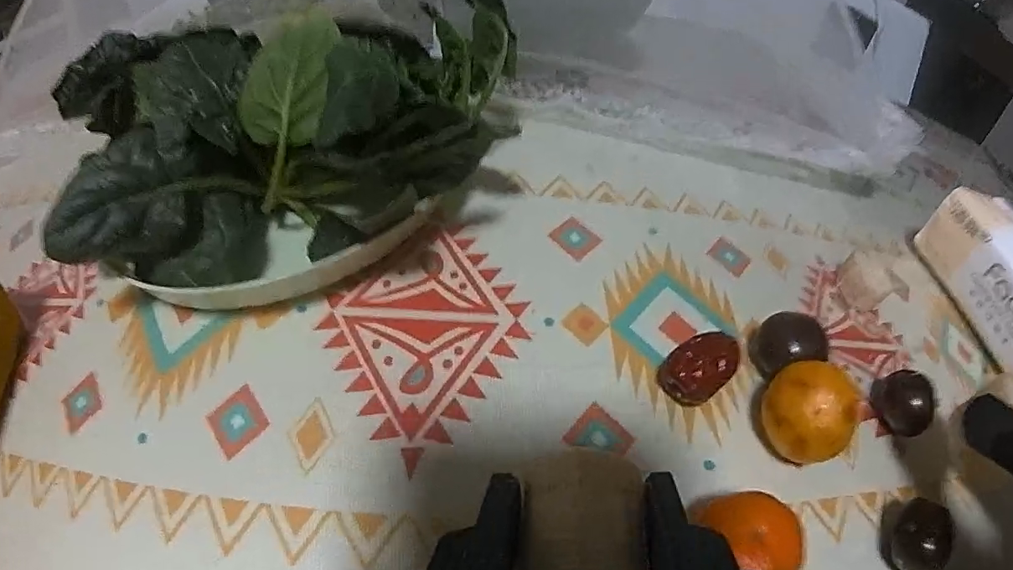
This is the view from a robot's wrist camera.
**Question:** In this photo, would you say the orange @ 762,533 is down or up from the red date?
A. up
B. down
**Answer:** B. down

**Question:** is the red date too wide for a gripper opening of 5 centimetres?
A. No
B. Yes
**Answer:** A. No

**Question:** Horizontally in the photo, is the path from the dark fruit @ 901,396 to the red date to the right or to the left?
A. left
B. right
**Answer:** A. left

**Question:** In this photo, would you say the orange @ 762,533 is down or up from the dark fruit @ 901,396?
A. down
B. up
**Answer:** A. down

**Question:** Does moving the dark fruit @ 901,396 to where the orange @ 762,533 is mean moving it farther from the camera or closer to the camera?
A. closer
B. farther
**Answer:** A. closer

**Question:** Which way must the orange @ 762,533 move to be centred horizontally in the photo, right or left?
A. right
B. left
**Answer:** B. left

